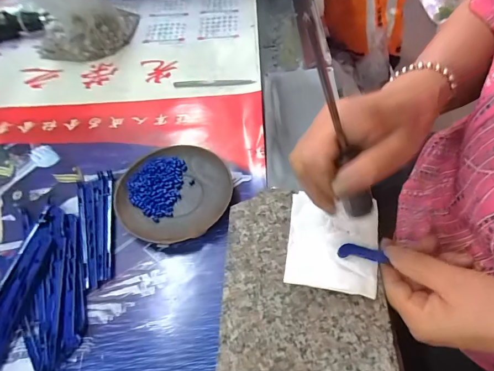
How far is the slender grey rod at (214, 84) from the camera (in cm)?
43.0
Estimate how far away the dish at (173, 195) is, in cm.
33.1
